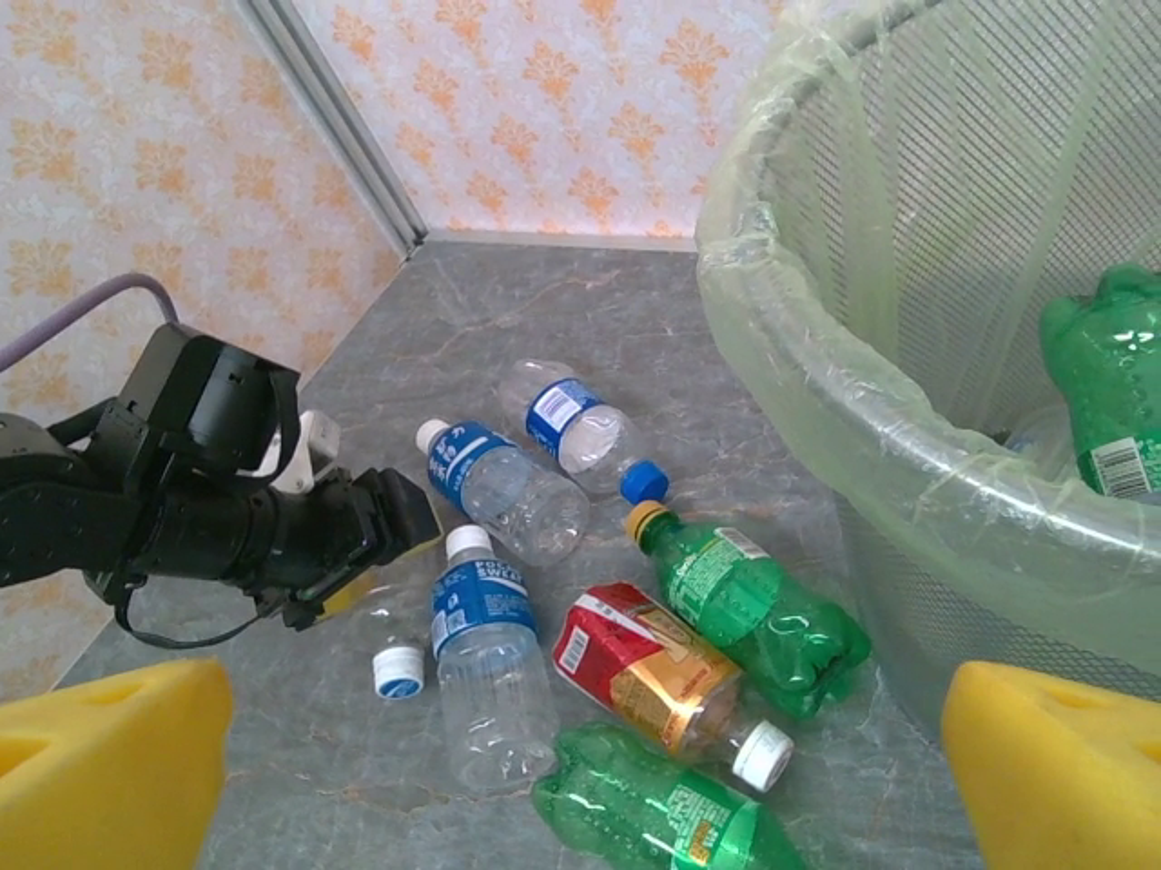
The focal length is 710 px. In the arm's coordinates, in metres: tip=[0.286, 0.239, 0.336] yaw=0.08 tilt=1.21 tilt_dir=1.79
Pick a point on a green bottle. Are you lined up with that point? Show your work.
Green bottle: pixel (791, 638)
Going straight down, the gripper lands: below the image
Offset right in the image ≈ 0.013 m
Offset up in the image ≈ 0.120 m
Image right, in the arm's axes = (cos(yaw), sin(yaw)) = (cos(0.08), sin(0.08)) = (0.997, 0.080)
Image up, in the arm's axes = (-sin(yaw), cos(yaw)) = (-0.080, 0.997)
Move = offset right × image right + offset up × image up = 0.013 × (0.997, 0.080) + 0.120 × (-0.080, 0.997) = (0.003, 0.121) m
Goal = tip + move = (0.286, 0.239) + (0.003, 0.121) = (0.289, 0.360) m
Distance to move = √(0.003² + 0.121²) = 0.121 m
Lined up (within 0.02 m)? 0.121 ≥ 0.02, so no
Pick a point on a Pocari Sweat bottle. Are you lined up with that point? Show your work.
Pocari Sweat bottle: pixel (501, 724)
Going straight down, the gripper lands: below the image
Offset right in the image ≈ -0.151 m
Offset up in the image ≈ 0.104 m
Image right, in the arm's axes = (cos(yaw), sin(yaw)) = (cos(0.08), sin(0.08)) = (0.997, 0.080)
Image up, in the arm's axes = (-sin(yaw), cos(yaw)) = (-0.080, 0.997)
Move = offset right × image right + offset up × image up = -0.151 × (0.997, 0.080) + 0.104 × (-0.080, 0.997) = (-0.159, 0.092) m
Goal = tip + move = (0.286, 0.239) + (-0.159, 0.092) = (0.127, 0.331) m
Distance to move = √((-0.159)² + 0.092²) = 0.184 m
Lined up (within 0.02 m)? 0.184 ≥ 0.02, so no
